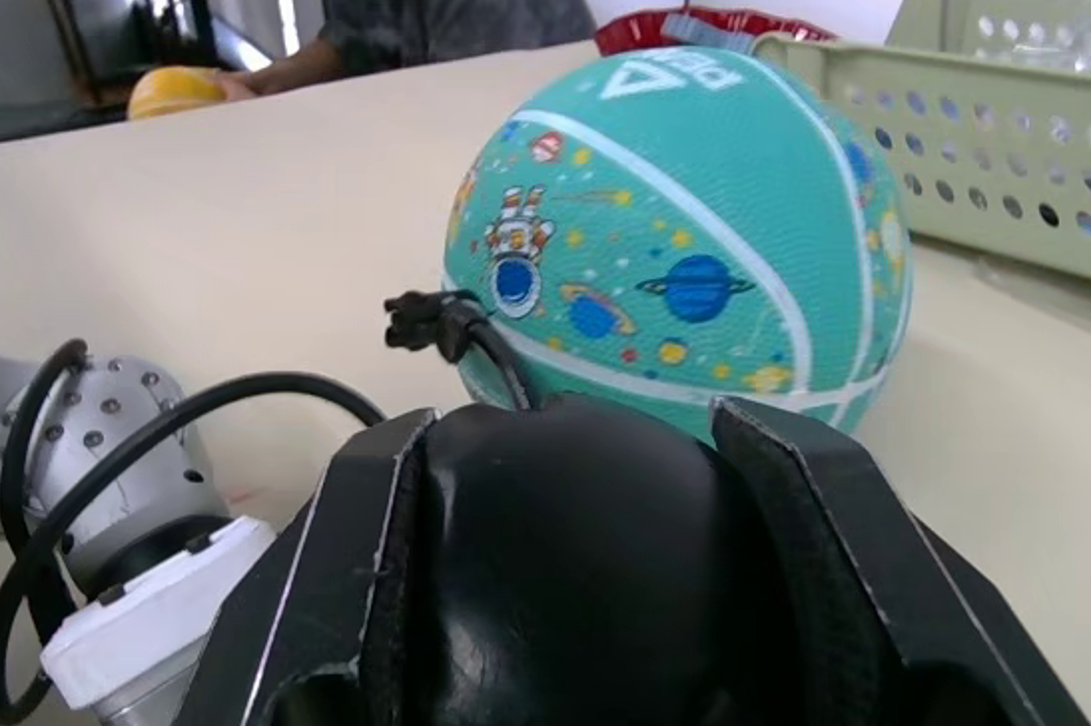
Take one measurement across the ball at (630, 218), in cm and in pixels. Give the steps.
Actual size: about 15.8 cm
Endpoints: (470, 171), (908, 302)
Apparent size = sqrt((908 - 470)^2 + (302 - 171)^2) = 457 px
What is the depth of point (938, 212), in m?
0.468
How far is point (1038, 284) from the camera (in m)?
0.456
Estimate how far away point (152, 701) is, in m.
0.159
